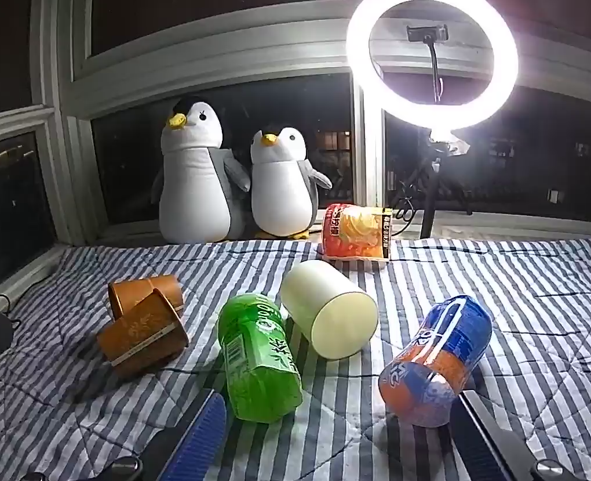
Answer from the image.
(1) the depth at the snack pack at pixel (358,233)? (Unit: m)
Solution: 0.505 metres
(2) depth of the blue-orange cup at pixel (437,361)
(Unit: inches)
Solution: 9.3 inches
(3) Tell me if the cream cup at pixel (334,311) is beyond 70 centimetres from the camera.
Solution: No
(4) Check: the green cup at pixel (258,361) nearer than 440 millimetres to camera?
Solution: Yes
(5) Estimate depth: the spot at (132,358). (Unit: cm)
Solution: 32.4 centimetres
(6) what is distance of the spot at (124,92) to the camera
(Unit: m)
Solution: 0.696 metres
